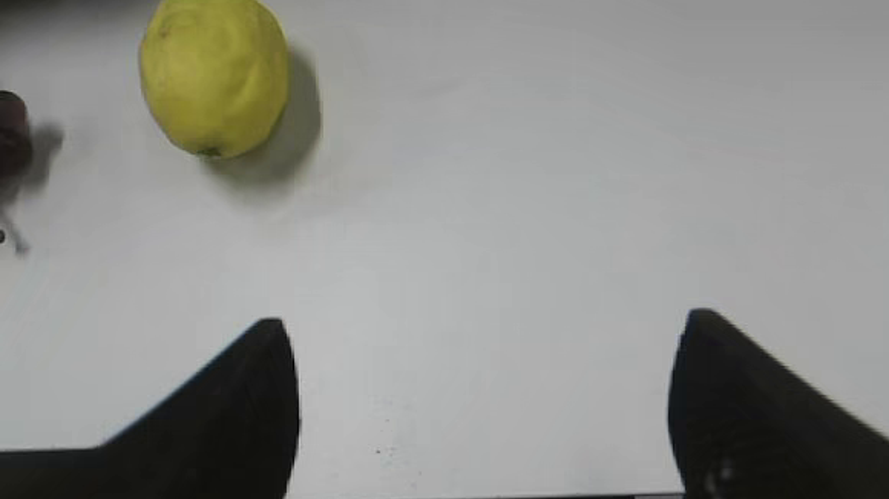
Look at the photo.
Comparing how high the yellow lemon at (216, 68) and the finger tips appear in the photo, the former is higher.
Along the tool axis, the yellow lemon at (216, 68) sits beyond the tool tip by 23.6 cm.
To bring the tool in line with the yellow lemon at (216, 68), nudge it left.
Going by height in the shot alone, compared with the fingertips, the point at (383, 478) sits lower.
